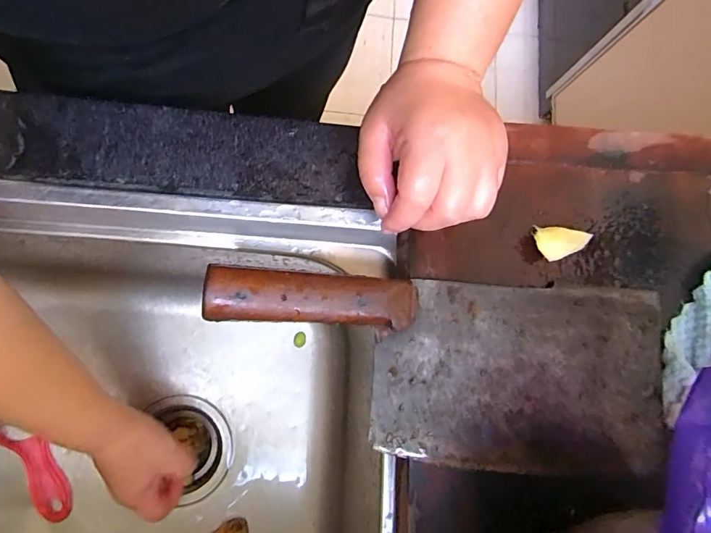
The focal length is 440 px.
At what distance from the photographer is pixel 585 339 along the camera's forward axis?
29.9 cm

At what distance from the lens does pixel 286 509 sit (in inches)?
17.74

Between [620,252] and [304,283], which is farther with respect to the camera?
[620,252]

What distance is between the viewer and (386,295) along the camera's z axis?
264 millimetres

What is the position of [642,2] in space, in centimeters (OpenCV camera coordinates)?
(54.5, -50.4, 88.1)

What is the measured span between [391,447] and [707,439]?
5.82 inches

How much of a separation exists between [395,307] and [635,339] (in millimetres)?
167

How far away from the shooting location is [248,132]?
1.044 feet

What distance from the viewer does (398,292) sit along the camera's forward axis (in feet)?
0.874

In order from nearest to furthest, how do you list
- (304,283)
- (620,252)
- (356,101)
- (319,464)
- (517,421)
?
(304,283)
(517,421)
(620,252)
(319,464)
(356,101)

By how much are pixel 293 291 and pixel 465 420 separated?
133 millimetres

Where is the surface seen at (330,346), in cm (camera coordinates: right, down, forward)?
(-2.8, 8.5, 46.8)

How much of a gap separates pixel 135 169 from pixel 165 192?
0.092ft

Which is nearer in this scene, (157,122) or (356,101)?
(157,122)

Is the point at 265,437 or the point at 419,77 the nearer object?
the point at 419,77

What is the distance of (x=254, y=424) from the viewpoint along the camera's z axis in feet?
1.528

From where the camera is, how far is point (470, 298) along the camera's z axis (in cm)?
28.7

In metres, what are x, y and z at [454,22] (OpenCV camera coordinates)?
(0.057, -0.141, 0.259)

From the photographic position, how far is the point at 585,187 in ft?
1.055

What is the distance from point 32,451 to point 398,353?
40.4cm

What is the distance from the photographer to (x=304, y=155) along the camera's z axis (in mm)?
321

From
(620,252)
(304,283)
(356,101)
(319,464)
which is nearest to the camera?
(304,283)

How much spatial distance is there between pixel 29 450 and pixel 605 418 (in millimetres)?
511
